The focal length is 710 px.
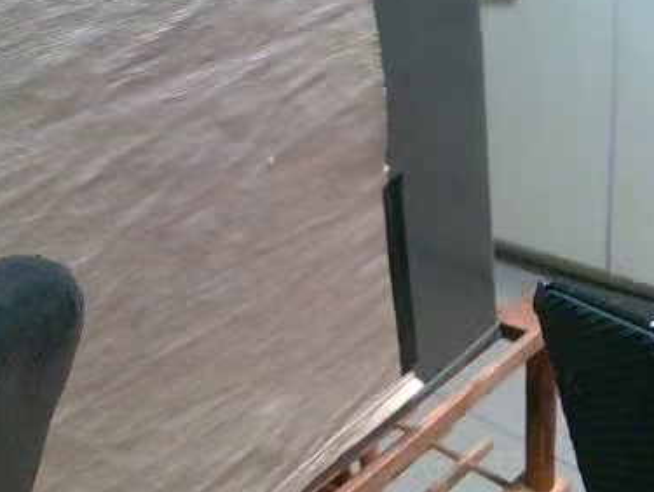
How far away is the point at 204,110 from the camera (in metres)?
0.302

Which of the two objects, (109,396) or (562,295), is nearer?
(562,295)

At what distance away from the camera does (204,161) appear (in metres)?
0.309

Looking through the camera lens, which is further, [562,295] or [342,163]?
[342,163]

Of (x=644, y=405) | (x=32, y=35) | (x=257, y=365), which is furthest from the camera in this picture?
(x=257, y=365)

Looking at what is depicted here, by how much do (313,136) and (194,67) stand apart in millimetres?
76

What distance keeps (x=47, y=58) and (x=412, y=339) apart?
28.1 centimetres

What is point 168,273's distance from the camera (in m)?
0.311

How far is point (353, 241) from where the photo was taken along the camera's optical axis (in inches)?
15.26

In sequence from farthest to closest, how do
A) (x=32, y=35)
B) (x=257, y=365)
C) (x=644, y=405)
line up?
(x=257, y=365)
(x=32, y=35)
(x=644, y=405)

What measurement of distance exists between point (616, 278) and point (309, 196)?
1160mm

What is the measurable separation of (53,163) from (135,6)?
69mm

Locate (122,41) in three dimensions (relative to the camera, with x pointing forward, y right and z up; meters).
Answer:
(0.270, -0.079, 0.080)

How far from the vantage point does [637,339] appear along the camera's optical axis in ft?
0.269

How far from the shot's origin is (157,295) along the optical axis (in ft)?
1.020

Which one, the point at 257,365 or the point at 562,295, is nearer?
the point at 562,295

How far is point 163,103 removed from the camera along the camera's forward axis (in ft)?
0.945

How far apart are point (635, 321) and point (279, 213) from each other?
269 millimetres

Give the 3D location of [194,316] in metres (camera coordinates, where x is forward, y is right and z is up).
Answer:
(0.328, -0.062, -0.033)

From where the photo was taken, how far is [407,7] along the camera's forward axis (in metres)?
0.371

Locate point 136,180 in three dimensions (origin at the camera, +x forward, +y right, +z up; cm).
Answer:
(28.9, -7.9, 2.7)

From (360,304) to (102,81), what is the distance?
0.648 ft

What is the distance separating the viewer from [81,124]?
26.7cm
